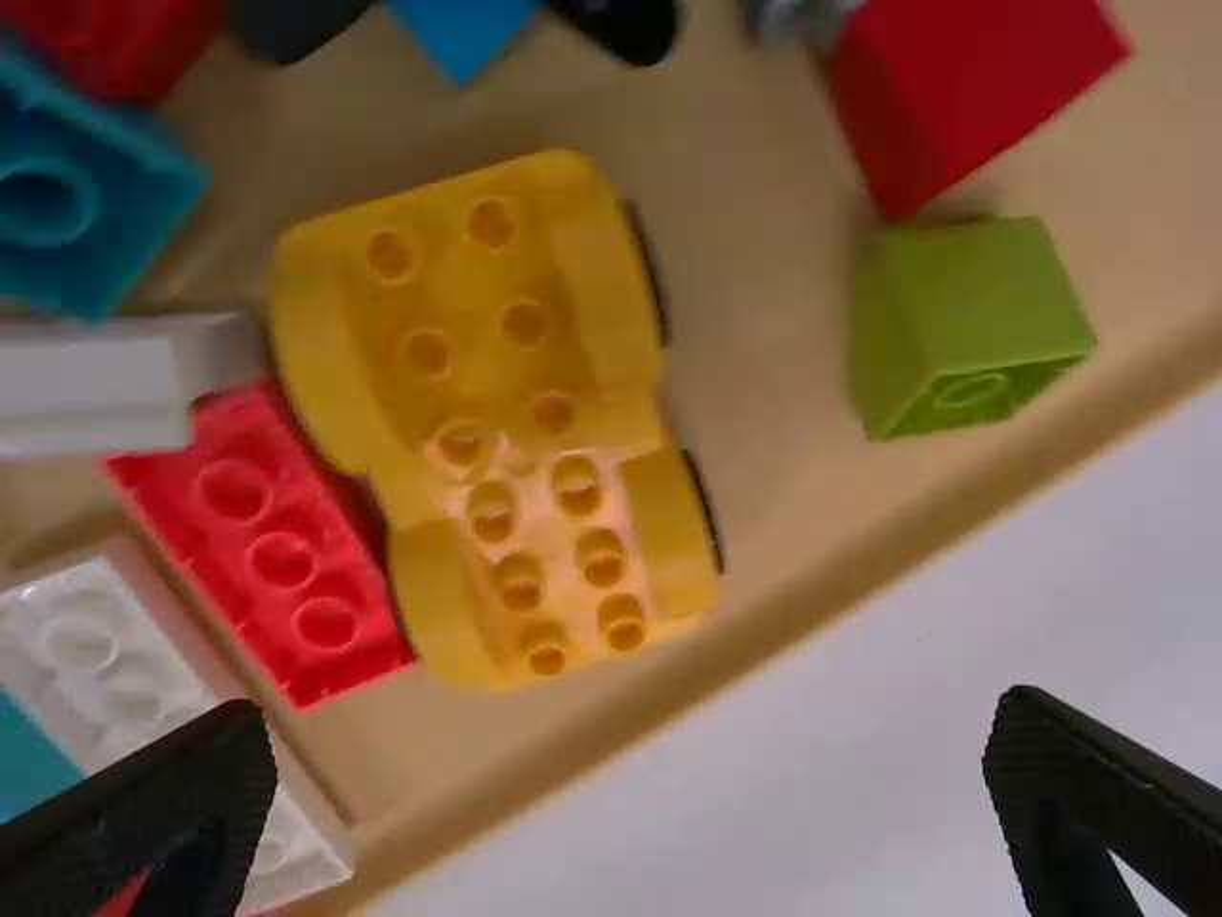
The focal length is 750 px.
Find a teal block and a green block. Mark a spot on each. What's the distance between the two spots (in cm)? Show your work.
Teal block: at (86, 191), depth ≈ 10.6 cm
Green block: at (965, 325), depth ≈ 13.2 cm
Gap in the image plane ≈ 13.9 cm
Depth gap = 13.2 − 10.6 = 2.6 cm
Distance = √(gap in the image plane² + depth gap²) = √(13.9² + 2.6²) = 14.1 cm
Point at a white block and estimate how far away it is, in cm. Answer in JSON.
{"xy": [144, 669], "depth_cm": 14.5}
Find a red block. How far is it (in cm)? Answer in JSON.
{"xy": [955, 86], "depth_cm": 11.4}
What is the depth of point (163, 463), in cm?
13.2
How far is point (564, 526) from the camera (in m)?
0.133
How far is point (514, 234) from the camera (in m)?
0.116
